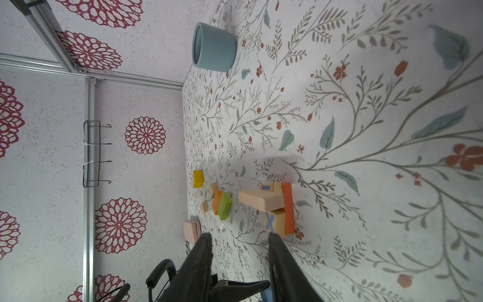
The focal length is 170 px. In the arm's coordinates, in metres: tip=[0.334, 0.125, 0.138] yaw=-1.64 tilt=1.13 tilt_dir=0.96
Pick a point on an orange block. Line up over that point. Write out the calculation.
Orange block: at (218, 192)
Going straight down, the gripper lands at: (358, 205)
Gap right in the picture ≈ -0.318 m
Gap up in the picture ≈ -0.050 m (as if seen from straight overhead; perspective puts the point's pixel above the landing spot)
Picture right, in the arm's axes = (cos(yaw), sin(yaw)) = (cos(-1.64), sin(-1.64)) = (-0.069, -0.998)
Picture up, in the arm's axes = (-sin(yaw), cos(yaw)) = (0.998, -0.069)
Move = gap right × picture right + gap up × picture up = -0.318 × (-0.069, -0.998) + (-0.050) × (0.998, -0.069) = (-0.028, 0.321) m
Goal = tip + move = (0.334, 0.125) + (-0.028, 0.321) = (0.306, 0.446) m
Length of the move = √((-0.028)² + 0.321²) = 0.322 m
Already lined up (within 0.02 m)? 0.322 ≥ 0.02, so no
